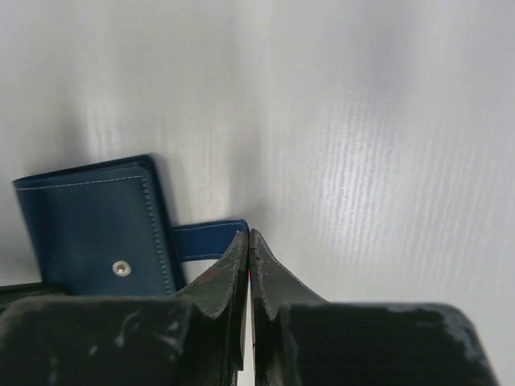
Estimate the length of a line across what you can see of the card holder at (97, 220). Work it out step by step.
Actual size ≈ 7.5 cm
Opposite edges: (34, 251), (167, 218)
Size in the image = √((167 - 34)² + (251 - 218)²) = 137 px
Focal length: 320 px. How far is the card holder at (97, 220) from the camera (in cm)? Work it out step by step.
Distance from the camera = focal length · actual size / size in the image = 320 · 7.5 / 137 = 17.5 cm
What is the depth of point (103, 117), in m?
0.164
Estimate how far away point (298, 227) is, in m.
0.174
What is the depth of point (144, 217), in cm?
15.8
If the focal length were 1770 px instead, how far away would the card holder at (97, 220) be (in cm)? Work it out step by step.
Distance from the camera = focal length · actual size / size in the image = 1770 · 7.5 / 137 = 96.9 cm
